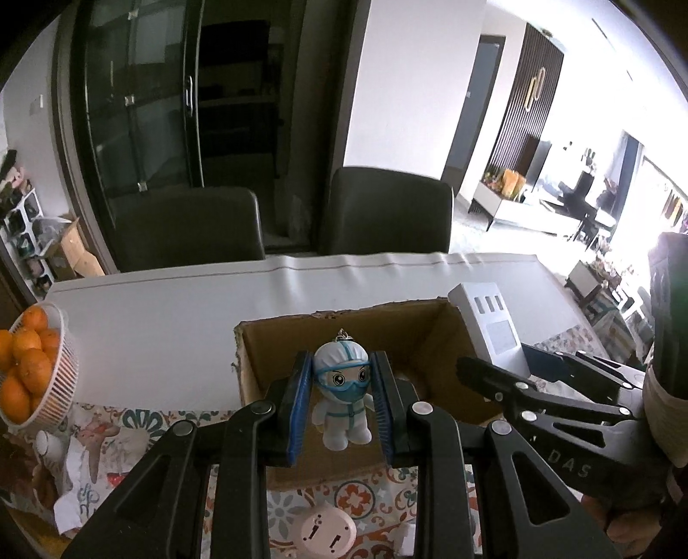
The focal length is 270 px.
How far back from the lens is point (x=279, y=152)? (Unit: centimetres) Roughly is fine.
Approximately 131 cm.
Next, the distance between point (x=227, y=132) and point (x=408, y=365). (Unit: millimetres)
Approximately 2952 mm.
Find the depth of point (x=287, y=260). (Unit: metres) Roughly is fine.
Approximately 0.51 m.
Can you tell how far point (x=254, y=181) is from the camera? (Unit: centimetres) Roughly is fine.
Approximately 217 cm.
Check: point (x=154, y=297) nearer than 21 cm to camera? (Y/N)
N.
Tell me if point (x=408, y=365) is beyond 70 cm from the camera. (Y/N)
N.
